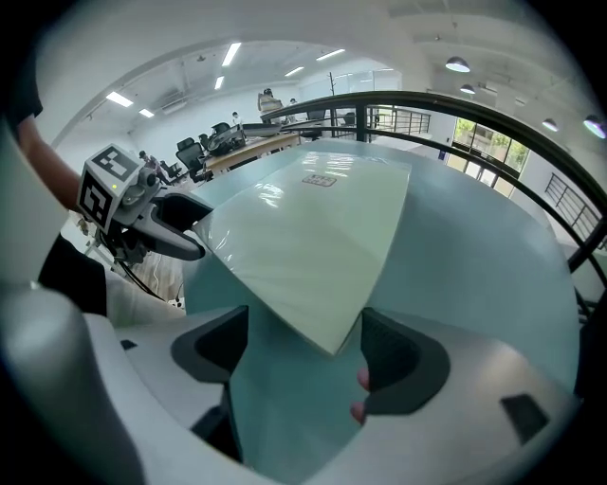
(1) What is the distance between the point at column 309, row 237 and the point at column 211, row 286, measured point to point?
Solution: Looks like 16.7 centimeters.
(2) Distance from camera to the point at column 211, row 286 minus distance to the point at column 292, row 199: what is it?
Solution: The point at column 211, row 286 sits 3.2 centimeters further back.
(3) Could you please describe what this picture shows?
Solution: A fisheye view shows grippers around a pale, plastic-wrapped flat item on a light blue-green round table, with an office space in the background.
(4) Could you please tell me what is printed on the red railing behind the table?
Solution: The railing behind the table is actually black, not red, and no printing is visible on it.
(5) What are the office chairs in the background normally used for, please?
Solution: Sitting on at a desk.
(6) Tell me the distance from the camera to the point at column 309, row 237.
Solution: Its depth is about 12.1 centimeters.
